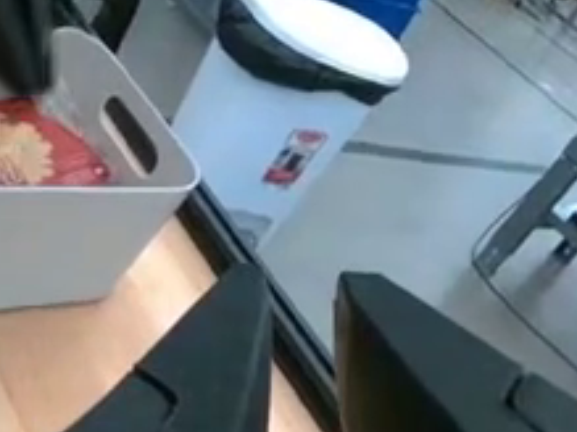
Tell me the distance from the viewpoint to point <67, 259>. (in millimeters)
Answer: 379 mm
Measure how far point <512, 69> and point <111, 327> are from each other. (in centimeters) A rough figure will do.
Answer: 485 cm
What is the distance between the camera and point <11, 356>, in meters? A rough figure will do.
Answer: 0.37 m
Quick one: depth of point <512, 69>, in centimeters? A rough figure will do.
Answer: 498 cm
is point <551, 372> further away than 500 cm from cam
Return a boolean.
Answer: false
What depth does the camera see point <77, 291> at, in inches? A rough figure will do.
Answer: 16 in
